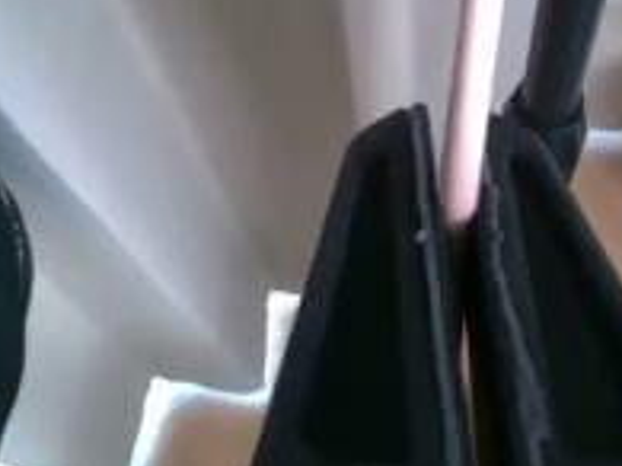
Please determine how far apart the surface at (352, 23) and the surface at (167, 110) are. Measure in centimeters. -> 14.4 centimeters
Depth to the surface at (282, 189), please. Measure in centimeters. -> 90.1 centimeters
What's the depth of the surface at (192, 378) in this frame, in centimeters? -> 112.7 centimeters
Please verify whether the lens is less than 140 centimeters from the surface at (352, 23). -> yes
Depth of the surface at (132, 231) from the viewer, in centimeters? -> 70.4 centimeters
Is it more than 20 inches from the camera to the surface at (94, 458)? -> yes
